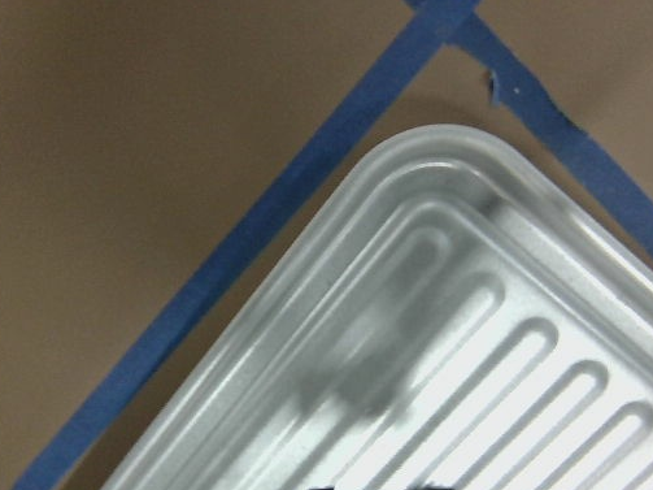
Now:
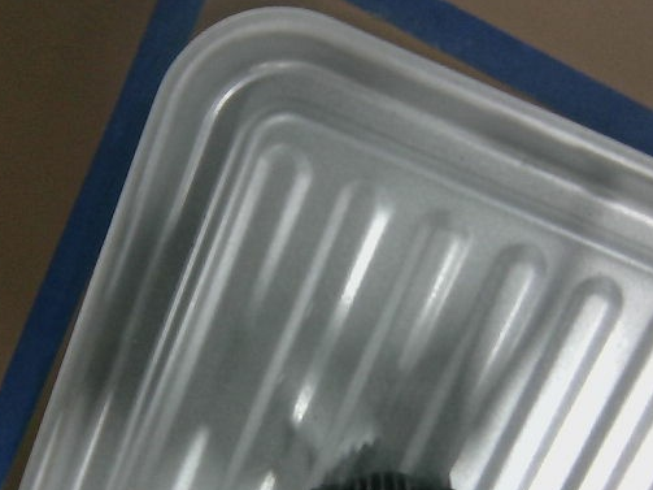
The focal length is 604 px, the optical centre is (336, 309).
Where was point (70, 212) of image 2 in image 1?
[234, 227]
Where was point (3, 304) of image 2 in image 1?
[151, 285]
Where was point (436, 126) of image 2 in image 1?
[561, 250]
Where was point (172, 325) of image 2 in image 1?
[292, 343]
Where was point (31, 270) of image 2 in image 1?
[185, 265]
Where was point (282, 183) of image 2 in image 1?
[421, 257]
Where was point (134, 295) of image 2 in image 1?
[268, 311]
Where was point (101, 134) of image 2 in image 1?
[281, 171]
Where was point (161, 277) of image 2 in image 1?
[296, 303]
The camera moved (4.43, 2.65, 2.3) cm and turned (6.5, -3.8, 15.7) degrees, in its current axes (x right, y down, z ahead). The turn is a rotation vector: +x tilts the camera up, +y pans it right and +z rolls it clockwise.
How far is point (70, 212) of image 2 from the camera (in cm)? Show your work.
In image 1: (234, 227)
Lens distortion: small
Corrected for the turn = (234, 227) rotated by (-6.5, 3.8, -15.7) degrees = (266, 320)
Parallax in x = 266 − 70 = 196 px
Pixels from centre = 266 − 336 = -70 px
Depth = (focal length × move right − pixels from centre × move ahead) ÷ parallax = (604 × 4.43 − (-70) × 2.3) ÷ 196 = (2675.72 − (-161)) ÷ 196 = 2836.72 ÷ 196 = 14.5 cm
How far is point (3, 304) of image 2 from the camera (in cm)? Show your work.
In image 1: (151, 285)
Lens distortion: small
Corrected for the turn = (151, 285) rotated by (-6.5, 3.8, -15.7) degrees = (202, 398)
Parallax in x = 202 − 3 = 199 px
Pixels from centre = 202 − 336 = -134 px
Depth = (focal length × move right − pixels from centre × move ahead) ÷ parallax = (604 × 4.43 − (-134) × 2.3) ÷ 199 = (2675.72 − (-308.2)) ÷ 199 = 2983.92 ÷ 199 = 15.0 cm
